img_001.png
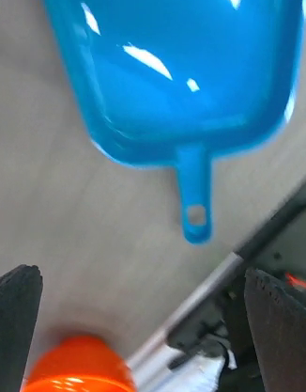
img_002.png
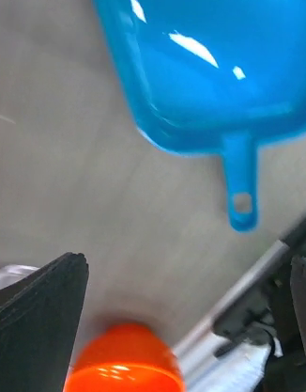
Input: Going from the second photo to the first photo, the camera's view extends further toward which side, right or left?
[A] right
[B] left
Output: A
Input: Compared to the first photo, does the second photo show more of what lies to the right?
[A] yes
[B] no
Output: B
